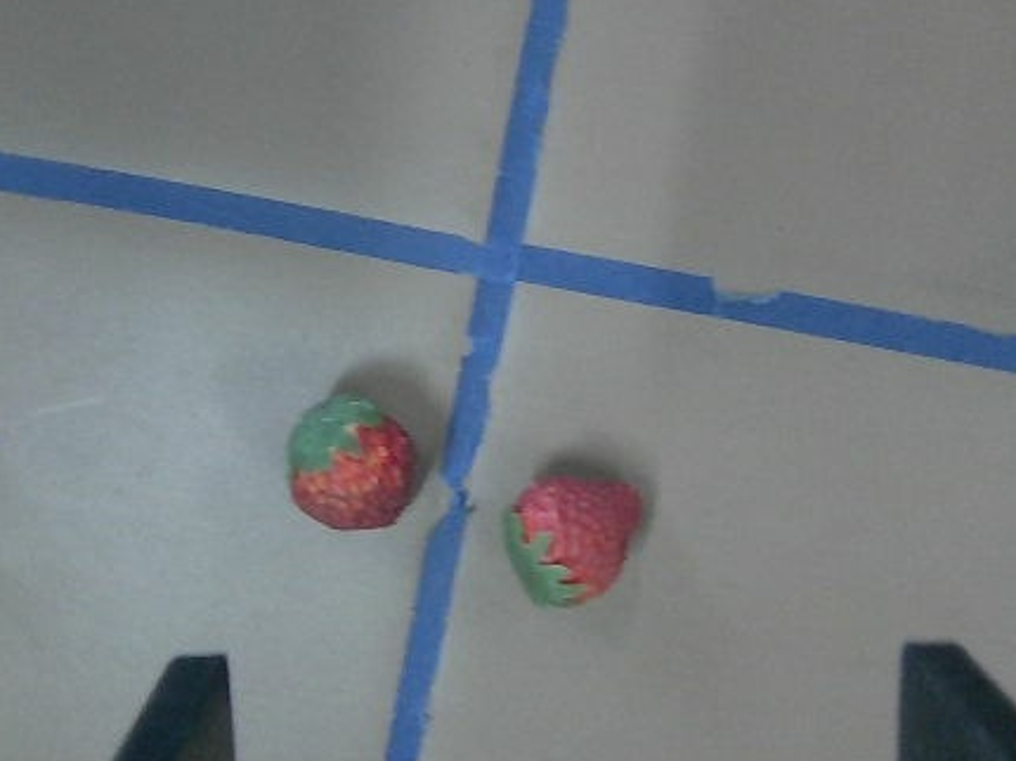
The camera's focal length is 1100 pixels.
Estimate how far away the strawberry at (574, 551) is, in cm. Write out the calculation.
Actual size ≈ 3.0 cm
Opposite edges: (574, 478), (574, 603)
Size in pixels = 603 − 478 = 125 px
Distance from the camera = focal length × actual size / size in pixels = 1100 × 3.0 / 125 = 26.4 cm
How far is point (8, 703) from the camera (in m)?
0.31
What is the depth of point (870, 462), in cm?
28.0
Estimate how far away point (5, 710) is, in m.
0.32
